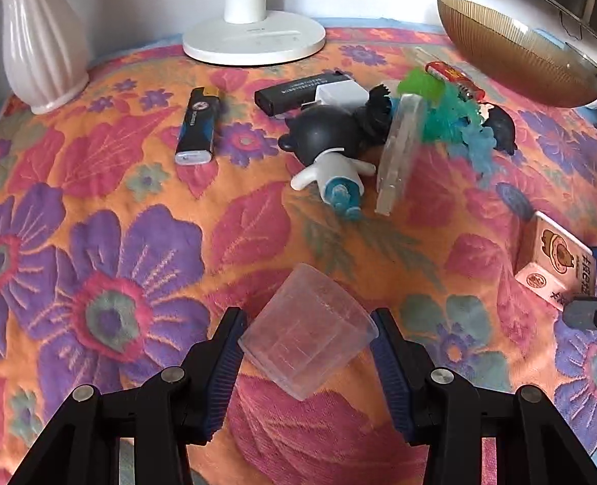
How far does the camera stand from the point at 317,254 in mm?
148

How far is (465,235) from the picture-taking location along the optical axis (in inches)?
6.27

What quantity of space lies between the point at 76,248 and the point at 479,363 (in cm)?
20.7

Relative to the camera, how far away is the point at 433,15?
0.433m

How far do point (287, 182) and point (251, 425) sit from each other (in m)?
0.125

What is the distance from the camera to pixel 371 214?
0.538ft

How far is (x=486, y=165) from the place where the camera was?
0.186 m

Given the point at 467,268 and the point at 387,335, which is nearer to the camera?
the point at 387,335

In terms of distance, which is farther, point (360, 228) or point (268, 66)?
point (268, 66)

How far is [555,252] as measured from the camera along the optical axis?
0.132 meters

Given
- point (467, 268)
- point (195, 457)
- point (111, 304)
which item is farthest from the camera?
point (467, 268)

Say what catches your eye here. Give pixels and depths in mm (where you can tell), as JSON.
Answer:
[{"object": "brown ribbed bowl", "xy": [514, 52], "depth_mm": 221}, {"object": "clear plastic cup", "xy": [307, 338]}, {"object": "black bar", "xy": [299, 91], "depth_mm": 211}, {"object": "clear correction-tape dispenser", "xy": [399, 154]}, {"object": "flowered tablecloth", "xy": [79, 251], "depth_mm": 136}, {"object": "blue lighter", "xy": [197, 126], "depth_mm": 183}]

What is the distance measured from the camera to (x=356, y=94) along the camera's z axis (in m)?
0.189

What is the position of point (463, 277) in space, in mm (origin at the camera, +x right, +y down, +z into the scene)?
(84, 18, 144)

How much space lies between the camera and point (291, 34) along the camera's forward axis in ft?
0.902

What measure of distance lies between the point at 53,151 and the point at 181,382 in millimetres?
217

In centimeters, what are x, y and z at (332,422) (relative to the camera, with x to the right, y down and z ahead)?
(1.2, 6.9, 10.5)

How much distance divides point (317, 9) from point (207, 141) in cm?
36.6
